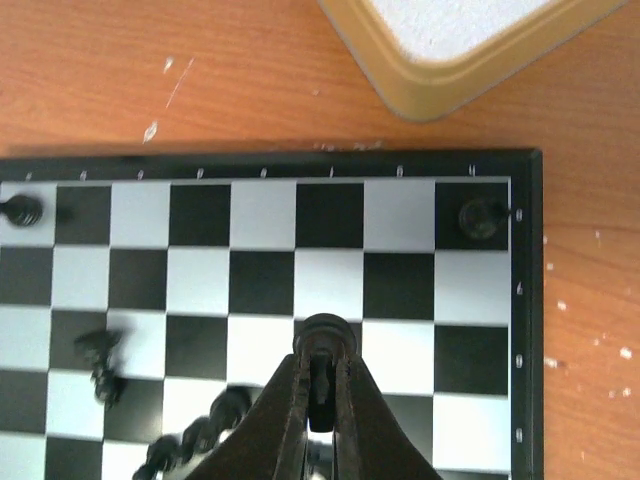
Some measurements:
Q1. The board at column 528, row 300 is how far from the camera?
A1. 168 millimetres

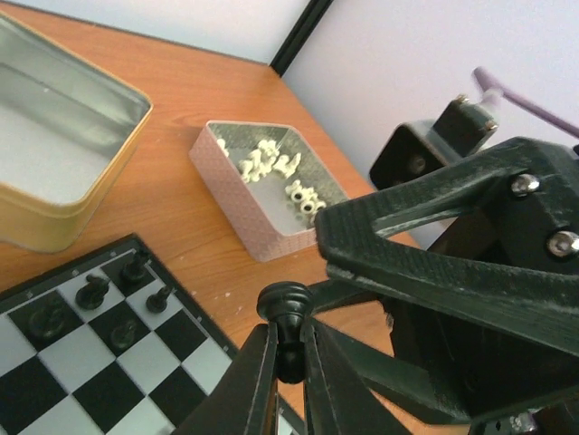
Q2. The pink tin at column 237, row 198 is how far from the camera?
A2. 385 millimetres

